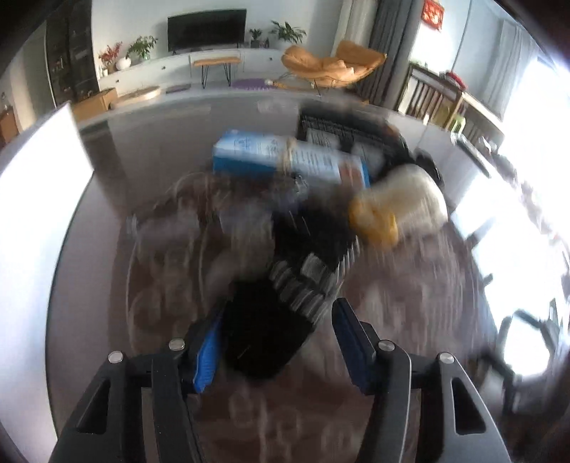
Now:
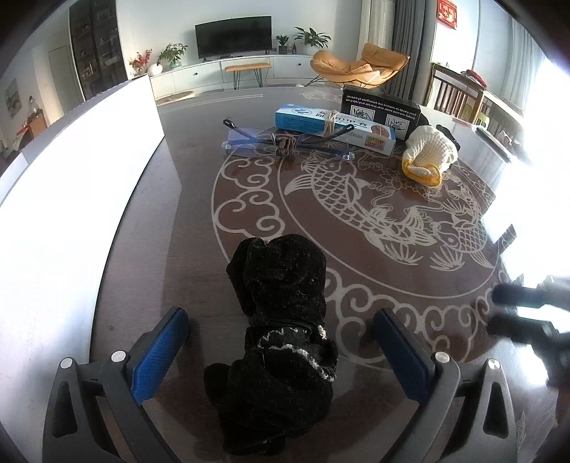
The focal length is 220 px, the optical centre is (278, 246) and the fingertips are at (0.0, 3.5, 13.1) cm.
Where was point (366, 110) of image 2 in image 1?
[327, 135]
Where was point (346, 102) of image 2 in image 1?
[303, 123]
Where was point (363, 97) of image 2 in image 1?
[324, 117]
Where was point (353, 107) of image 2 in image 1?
[311, 131]
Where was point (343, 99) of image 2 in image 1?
[300, 119]
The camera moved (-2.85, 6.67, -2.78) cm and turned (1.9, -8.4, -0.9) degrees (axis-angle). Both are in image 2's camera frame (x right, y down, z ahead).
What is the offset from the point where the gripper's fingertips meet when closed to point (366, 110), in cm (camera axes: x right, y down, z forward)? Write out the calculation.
In image 1: (327, 135)
Lens distortion: too large to triangulate
Estimated depth ≈ 22.6 cm
Right of the camera ≈ 11.2 cm
Down from the camera ≈ -17.3 cm
From the fingertips = (right, down, depth) - fingertips = (11.2, -17.3, 22.6) - (0.0, 3.5, 13.1) = (11.2, -20.8, 9.5) cm
Is that point where the fingertips would close? no
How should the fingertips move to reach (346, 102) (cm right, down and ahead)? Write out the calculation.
In image 1: (303, 123)
Lens distortion: too large to triangulate
Estimated depth ≈ 22.7 cm
Right of the camera ≈ 8.7 cm
Down from the camera ≈ -18.5 cm
From the fingertips = (right, down, depth) - fingertips = (8.7, -18.5, 22.7) - (0.0, 3.5, 13.1) = (8.7, -22.0, 9.6) cm
Is that point where the fingertips would close? no
